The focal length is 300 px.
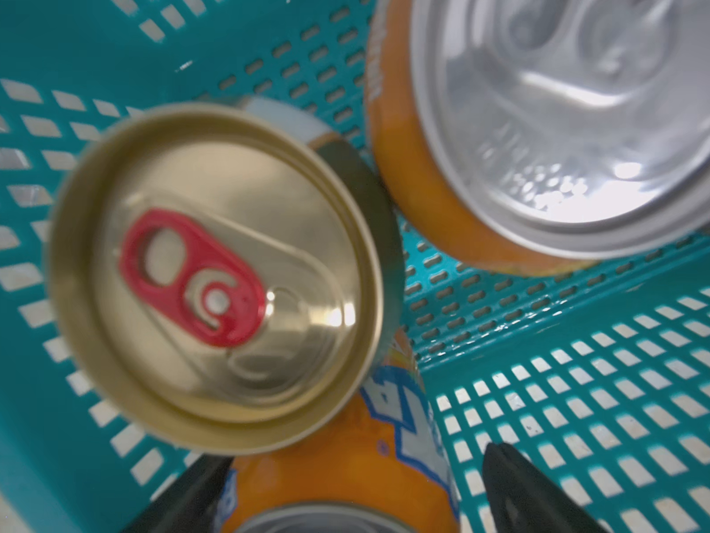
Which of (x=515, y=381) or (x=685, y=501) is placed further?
(x=515, y=381)

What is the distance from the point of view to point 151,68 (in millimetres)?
129

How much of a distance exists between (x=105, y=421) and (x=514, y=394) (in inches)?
6.58

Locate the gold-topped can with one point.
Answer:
[216, 276]

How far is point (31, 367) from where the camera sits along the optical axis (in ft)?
0.243

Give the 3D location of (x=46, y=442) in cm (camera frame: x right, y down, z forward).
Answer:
(-7.7, 4.1, 7.2)

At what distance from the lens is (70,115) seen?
10.6cm

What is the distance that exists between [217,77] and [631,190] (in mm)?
159

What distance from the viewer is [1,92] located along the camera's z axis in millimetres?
90

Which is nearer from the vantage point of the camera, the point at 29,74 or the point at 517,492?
the point at 517,492

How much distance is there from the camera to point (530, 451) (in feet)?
0.418

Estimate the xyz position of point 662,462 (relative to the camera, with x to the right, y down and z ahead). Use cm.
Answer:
(11.1, 6.6, 10.6)

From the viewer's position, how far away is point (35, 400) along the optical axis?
0.238ft

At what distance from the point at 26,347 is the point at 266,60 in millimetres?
134

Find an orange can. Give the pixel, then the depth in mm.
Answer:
(331, 461), 62 mm

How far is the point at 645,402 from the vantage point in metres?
0.122

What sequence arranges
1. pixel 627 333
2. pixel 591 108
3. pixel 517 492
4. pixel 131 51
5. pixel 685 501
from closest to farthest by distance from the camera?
pixel 591 108 < pixel 517 492 < pixel 685 501 < pixel 131 51 < pixel 627 333

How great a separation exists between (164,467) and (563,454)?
152mm

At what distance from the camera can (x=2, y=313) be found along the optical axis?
0.073 metres
